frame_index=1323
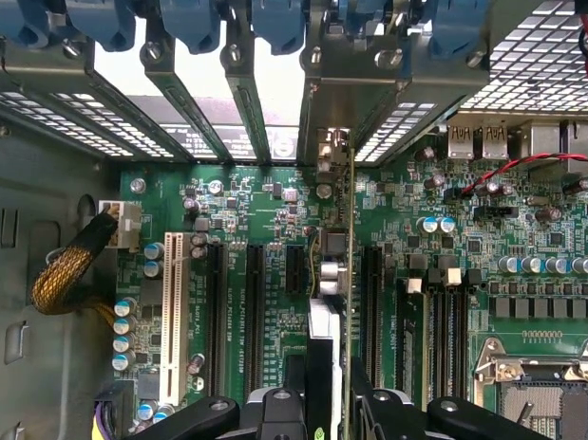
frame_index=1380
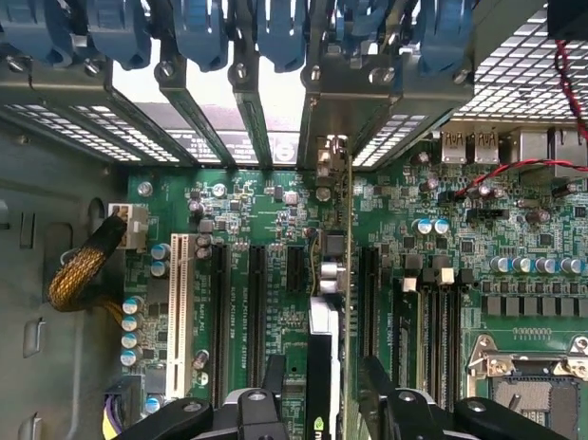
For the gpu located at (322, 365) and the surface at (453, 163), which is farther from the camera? surface at (453, 163)
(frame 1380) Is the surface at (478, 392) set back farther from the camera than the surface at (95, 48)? yep
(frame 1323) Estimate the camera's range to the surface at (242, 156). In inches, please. 7.6
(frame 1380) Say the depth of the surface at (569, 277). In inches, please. 8.3
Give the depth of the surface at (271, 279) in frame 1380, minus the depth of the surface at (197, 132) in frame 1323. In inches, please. 2.3
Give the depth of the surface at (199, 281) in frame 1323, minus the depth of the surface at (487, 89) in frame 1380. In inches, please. 2.0
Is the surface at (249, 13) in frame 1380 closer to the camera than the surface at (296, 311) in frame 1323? yep
